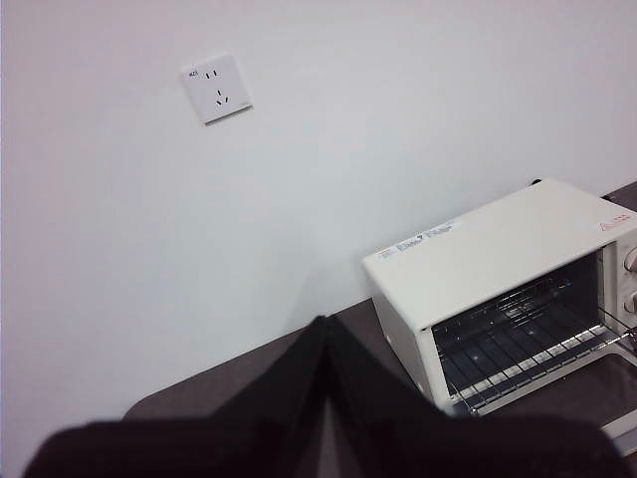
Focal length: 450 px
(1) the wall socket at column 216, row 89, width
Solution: Best guess: 9.1cm.
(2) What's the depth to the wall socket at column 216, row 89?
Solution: 74.3cm from the camera.
